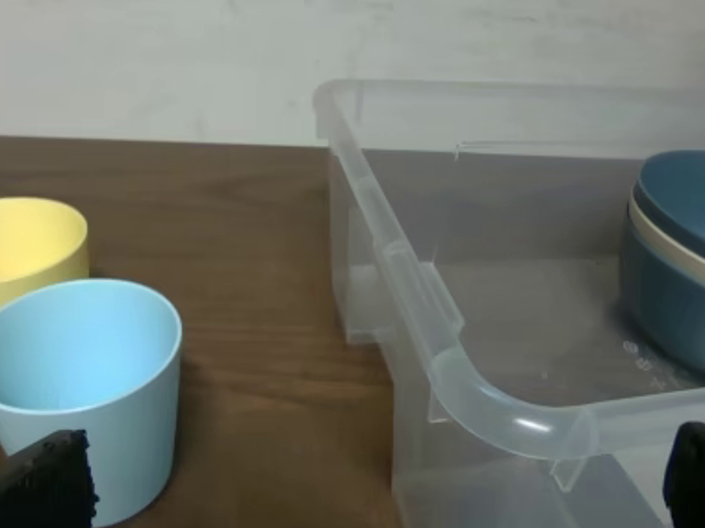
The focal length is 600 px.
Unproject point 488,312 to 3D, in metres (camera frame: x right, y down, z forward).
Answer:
(0.092, 0.032, 0.404)

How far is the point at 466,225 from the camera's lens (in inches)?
16.98

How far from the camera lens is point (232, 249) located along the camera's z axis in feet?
1.464

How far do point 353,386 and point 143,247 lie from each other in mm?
199

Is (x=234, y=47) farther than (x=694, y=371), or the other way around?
(x=234, y=47)

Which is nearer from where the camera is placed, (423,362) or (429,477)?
(423,362)

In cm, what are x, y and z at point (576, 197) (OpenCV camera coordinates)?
(16.4, -4.9, 43.5)

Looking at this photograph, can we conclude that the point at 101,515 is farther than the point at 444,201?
No

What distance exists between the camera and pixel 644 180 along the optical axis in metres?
0.382

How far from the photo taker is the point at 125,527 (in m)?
0.262

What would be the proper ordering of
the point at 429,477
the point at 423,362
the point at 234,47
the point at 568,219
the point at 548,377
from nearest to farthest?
the point at 423,362 → the point at 429,477 → the point at 548,377 → the point at 568,219 → the point at 234,47

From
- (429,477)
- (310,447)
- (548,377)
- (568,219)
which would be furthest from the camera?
(568,219)

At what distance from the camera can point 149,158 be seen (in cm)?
56.2

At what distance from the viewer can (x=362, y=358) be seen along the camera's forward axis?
359 millimetres

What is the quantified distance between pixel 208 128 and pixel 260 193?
0.381 feet

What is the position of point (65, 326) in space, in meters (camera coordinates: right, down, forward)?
(-0.124, 0.027, 0.265)

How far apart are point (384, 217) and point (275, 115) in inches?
15.17

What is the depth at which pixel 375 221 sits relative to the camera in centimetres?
23.0

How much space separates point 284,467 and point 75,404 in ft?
0.329

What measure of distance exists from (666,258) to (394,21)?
1.091 ft

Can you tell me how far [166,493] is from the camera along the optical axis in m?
0.277

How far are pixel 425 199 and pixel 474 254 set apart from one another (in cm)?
6.3

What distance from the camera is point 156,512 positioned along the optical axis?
0.882ft
